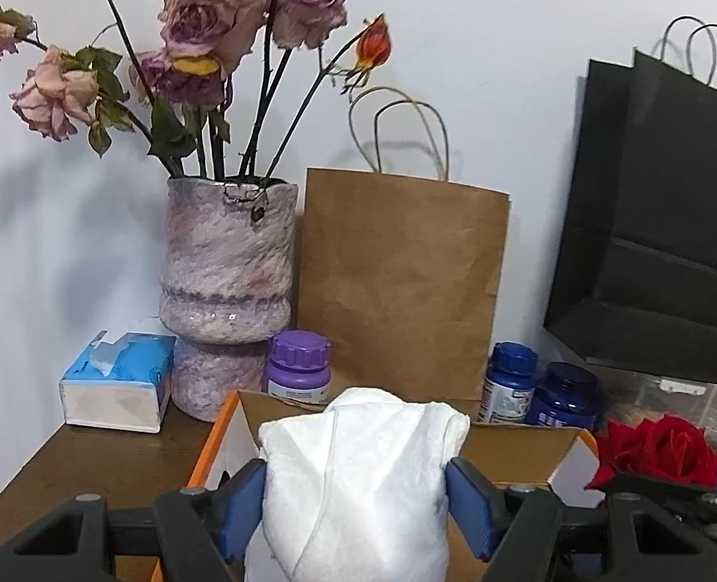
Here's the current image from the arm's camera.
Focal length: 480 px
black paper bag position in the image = x=675, y=212
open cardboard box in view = yes
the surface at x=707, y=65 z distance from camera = 17.7 in
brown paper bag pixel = x=400, y=282
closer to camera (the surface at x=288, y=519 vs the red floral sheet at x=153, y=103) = not in the image
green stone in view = no
